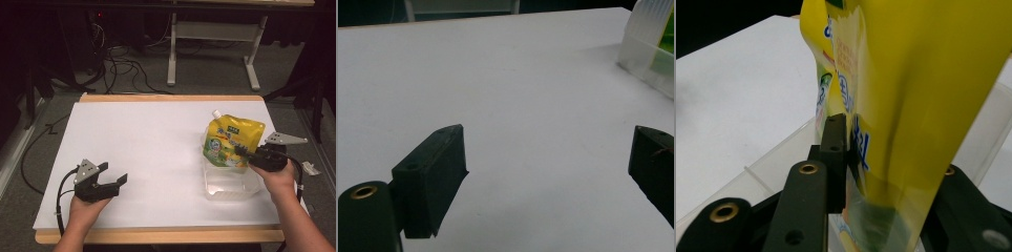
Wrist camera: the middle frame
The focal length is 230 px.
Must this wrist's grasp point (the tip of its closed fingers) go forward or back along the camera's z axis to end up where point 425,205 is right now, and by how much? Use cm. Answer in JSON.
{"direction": "back", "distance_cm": 4.2}

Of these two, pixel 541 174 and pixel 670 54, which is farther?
pixel 670 54

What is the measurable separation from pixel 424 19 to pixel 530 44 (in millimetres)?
1464

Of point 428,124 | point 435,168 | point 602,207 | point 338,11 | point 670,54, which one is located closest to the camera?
point 435,168

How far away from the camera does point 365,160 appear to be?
19.3cm

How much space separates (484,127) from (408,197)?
16.0 centimetres

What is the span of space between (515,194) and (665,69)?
25.9 cm

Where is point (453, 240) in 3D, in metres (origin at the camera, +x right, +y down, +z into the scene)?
(-0.034, 0.075, 0.152)

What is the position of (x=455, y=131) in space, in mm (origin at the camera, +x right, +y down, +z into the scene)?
(-20, 2, 94)

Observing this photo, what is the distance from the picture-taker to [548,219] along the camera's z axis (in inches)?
6.50

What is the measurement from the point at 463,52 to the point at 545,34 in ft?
0.54

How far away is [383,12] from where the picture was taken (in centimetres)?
152.4

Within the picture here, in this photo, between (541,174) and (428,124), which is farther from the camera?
(428,124)

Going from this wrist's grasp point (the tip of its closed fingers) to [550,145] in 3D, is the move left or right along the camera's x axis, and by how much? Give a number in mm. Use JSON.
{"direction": "right", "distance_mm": 24}

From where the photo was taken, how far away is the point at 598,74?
0.32 metres

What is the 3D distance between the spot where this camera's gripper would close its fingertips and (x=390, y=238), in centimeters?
7.8

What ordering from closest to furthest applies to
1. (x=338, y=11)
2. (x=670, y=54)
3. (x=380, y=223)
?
(x=380, y=223)
(x=670, y=54)
(x=338, y=11)

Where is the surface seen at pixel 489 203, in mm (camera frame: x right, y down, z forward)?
(-12, 58, 172)

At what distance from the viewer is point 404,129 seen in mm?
219

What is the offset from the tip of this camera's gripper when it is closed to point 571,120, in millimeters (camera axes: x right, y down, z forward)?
(52, -14, 133)

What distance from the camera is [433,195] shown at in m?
0.07

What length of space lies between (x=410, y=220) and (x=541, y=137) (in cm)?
16.5

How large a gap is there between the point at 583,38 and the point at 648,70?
148 mm

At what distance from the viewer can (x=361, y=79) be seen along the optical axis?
270 millimetres

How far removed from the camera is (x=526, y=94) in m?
0.27

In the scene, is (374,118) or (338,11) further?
(338,11)

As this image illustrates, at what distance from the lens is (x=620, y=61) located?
0.34m
